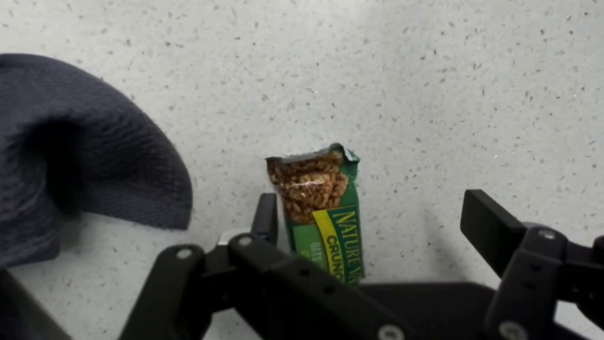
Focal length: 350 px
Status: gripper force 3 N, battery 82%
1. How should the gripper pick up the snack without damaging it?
Grip it gently by its sides so the contents don't get crushed.
2. depth check: pixel 47,111 vs pixel 152,211, which is farther
Pixel 152,211
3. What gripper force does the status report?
3 N
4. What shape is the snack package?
A flat rectangle
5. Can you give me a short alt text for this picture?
Robot gripper over a wrapped snack on a speckled surface
6. What's the camera's distance to the dark grey cloth at 118,156?
Roughly 16.8 centimeters
